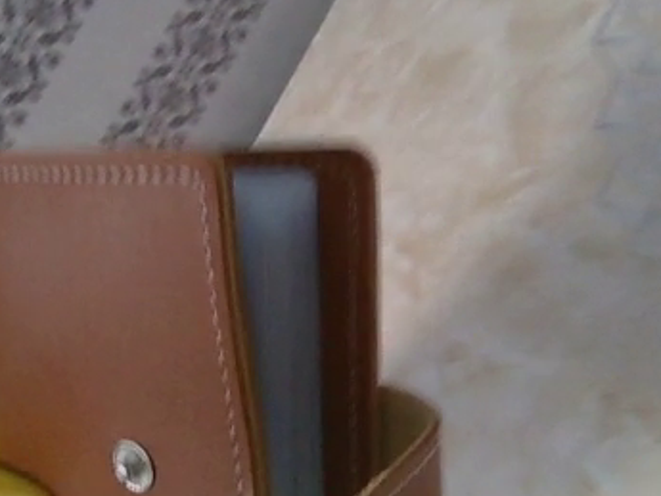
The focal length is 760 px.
Point (361, 458) — depth? Use centimetres. Number only.
13.0
Where along the depth axis is point (569, 433), counting from the camera? Use centimetres. Number only.
31.0
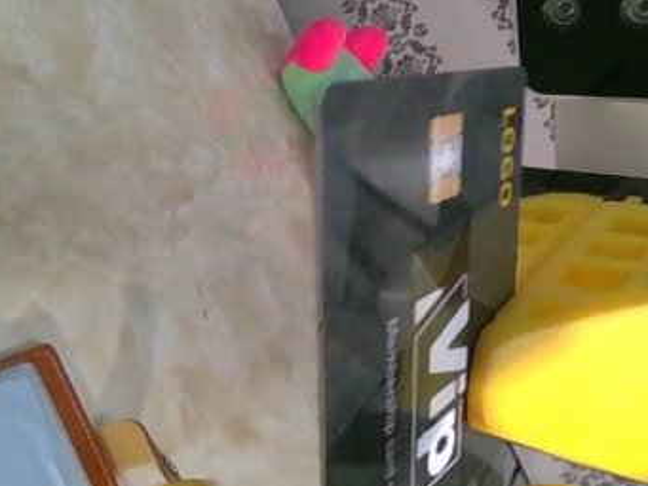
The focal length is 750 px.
Point (109, 443) — depth? Use centimetres. Number only.
31.2
Where along the depth axis is point (143, 133), counting from the camera? Use centimetres. Number only.
43.6
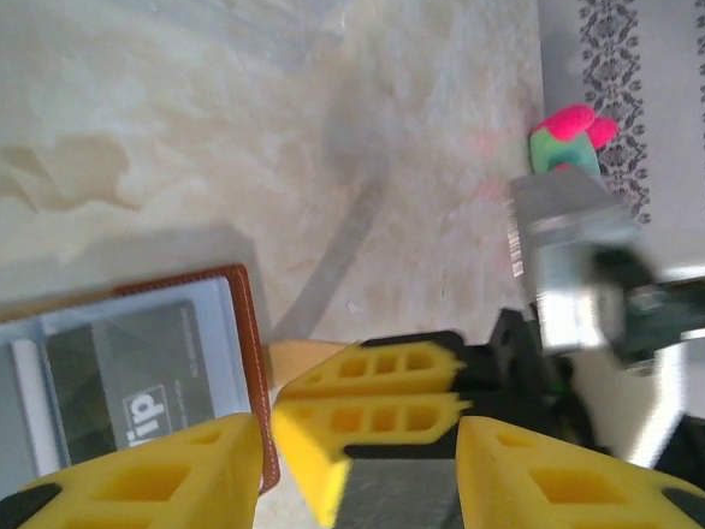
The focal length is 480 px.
Point (84, 186) — depth? Use centimetres. Number only.
16.3
Where along the depth axis is point (99, 45), counting from the camera? Use centimetres. Number only.
16.9
